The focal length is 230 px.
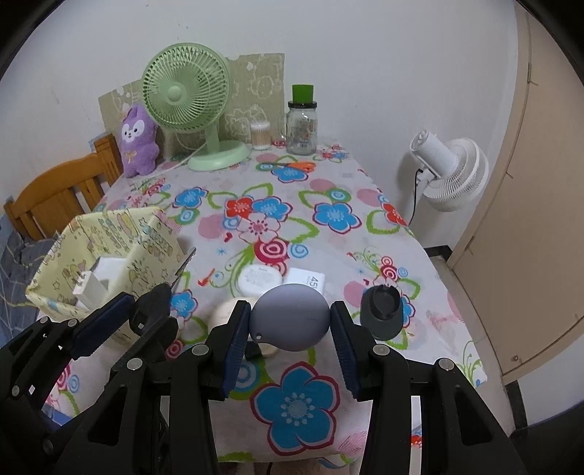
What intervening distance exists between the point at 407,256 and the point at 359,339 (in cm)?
26.5

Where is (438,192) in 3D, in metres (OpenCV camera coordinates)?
(0.480, -0.188, 0.593)

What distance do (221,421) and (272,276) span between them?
172mm

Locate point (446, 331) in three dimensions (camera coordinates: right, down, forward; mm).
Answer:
(195, 101, 218)

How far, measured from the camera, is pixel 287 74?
0.495 meters

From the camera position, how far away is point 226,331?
0.293 ft

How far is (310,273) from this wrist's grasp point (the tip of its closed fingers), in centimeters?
12.7

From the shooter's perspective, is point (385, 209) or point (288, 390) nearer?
point (288, 390)

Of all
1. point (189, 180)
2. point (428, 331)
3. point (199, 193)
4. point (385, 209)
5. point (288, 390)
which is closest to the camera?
point (288, 390)

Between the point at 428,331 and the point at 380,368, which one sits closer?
the point at 380,368

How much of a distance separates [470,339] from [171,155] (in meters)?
0.846

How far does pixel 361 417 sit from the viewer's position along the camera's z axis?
0.163 metres

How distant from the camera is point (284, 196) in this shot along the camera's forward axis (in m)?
0.410

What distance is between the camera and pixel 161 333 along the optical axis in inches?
3.98

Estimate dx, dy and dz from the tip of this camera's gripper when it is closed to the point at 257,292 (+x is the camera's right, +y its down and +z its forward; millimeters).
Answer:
(-38, 11, 117)

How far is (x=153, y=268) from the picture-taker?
214 mm

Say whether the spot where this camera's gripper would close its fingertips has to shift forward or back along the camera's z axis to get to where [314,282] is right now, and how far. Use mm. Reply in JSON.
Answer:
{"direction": "forward", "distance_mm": 116}

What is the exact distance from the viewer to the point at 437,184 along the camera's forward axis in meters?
0.602

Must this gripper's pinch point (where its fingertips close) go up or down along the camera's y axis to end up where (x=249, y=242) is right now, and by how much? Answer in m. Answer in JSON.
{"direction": "up", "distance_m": 0.048}

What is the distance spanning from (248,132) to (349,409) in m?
0.698

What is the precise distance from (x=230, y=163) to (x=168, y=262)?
1.142 ft

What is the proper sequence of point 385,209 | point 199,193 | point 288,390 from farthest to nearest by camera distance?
point 199,193, point 385,209, point 288,390

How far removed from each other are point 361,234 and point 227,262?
20.4 centimetres

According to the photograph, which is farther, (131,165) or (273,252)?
(131,165)

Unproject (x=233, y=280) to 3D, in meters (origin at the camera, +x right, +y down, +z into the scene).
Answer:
(-0.073, 0.038, 0.280)

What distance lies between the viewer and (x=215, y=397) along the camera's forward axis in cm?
6.3

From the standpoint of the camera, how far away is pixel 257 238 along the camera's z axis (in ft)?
1.095
